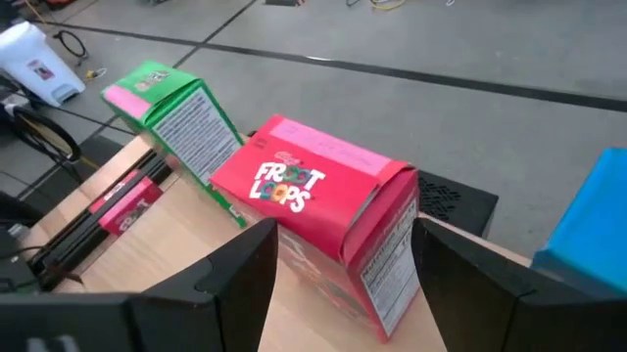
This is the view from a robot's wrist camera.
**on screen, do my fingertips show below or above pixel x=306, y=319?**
above

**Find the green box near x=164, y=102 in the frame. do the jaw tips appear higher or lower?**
lower

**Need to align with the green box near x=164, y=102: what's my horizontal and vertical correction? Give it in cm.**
left by 9.7 cm / up by 3.3 cm

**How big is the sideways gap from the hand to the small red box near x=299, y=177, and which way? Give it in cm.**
left by 1.6 cm

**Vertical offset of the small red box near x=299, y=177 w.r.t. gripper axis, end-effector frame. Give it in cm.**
up by 1.6 cm

